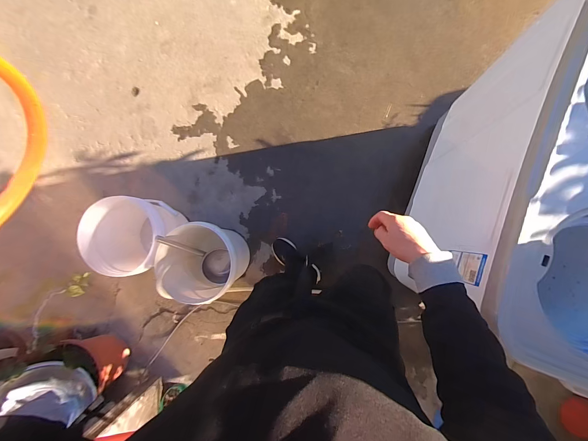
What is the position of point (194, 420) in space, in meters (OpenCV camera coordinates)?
(-0.079, 0.158, 0.225)

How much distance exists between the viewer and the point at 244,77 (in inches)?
57.54

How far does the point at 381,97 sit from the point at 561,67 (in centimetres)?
95.0

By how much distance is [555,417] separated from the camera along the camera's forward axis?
4.155ft

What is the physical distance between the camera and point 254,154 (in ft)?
4.709

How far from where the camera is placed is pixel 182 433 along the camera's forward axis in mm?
218

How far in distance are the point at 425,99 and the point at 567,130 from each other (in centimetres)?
101.3

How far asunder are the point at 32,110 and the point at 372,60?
146.1cm

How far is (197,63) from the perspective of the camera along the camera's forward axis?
57.96 inches

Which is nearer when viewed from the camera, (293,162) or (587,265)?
(587,265)

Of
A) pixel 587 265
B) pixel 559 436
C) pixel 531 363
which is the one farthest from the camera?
pixel 559 436

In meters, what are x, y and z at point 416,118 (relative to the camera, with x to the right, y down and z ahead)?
(0.599, -0.497, 1.387)

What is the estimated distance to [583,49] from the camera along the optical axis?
0.483 meters

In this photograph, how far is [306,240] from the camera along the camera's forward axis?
54.03 inches

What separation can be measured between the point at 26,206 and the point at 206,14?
132.1cm

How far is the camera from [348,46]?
1.424 meters

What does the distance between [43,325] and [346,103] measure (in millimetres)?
1632

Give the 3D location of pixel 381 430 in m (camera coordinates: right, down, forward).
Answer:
(0.062, 0.149, 0.201)

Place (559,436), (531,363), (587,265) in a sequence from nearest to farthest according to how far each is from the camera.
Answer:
(531,363), (587,265), (559,436)

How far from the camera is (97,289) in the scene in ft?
4.465

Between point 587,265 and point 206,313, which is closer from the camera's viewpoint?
point 587,265

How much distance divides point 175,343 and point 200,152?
0.966 meters
